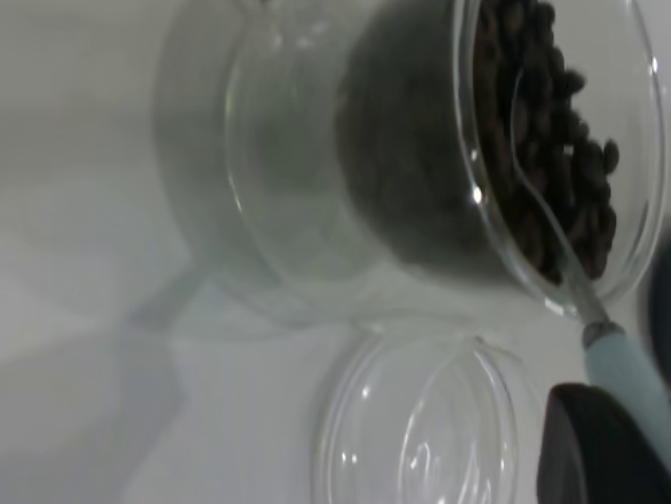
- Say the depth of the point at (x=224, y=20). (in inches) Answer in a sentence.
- The camera is 8.4 in from the point at (x=224, y=20).
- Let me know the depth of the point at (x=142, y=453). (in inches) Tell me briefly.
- 7.4 in.
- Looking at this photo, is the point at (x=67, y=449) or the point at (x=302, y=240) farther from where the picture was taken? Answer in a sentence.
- The point at (x=302, y=240) is farther.
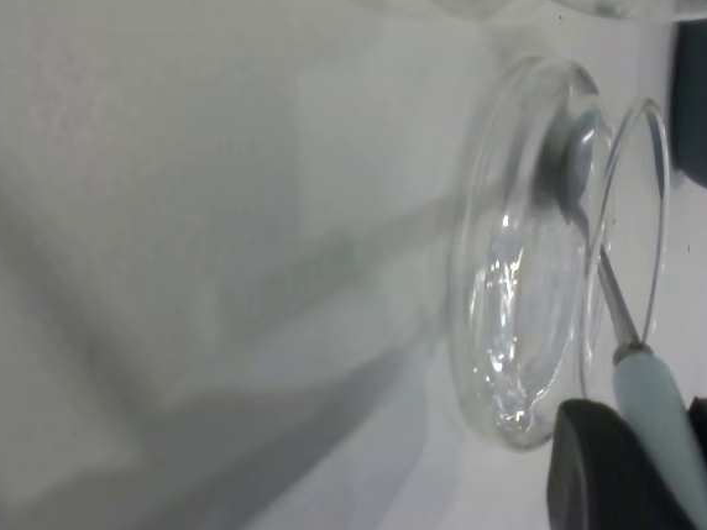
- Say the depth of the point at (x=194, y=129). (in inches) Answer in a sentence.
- The camera is 3.5 in from the point at (x=194, y=129).
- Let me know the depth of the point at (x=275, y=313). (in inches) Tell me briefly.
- 4.2 in.
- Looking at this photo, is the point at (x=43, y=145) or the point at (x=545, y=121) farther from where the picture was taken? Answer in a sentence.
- The point at (x=545, y=121) is farther.
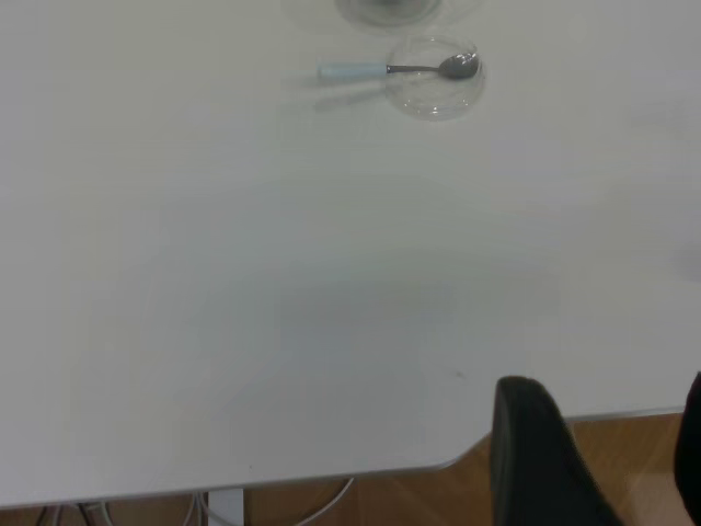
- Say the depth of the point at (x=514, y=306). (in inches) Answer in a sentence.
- The camera is 19.5 in from the point at (x=514, y=306).
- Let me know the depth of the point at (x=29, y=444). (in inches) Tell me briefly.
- 17.8 in.
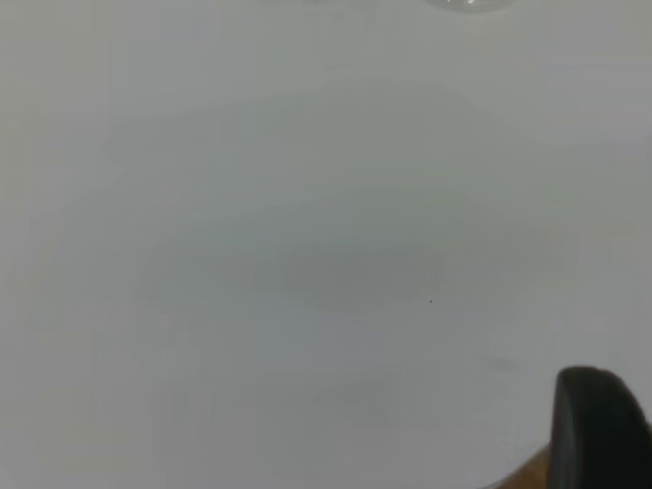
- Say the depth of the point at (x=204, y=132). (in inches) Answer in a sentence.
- The camera is 21.0 in from the point at (x=204, y=132).
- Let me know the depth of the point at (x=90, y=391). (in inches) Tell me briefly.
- 18.7 in.
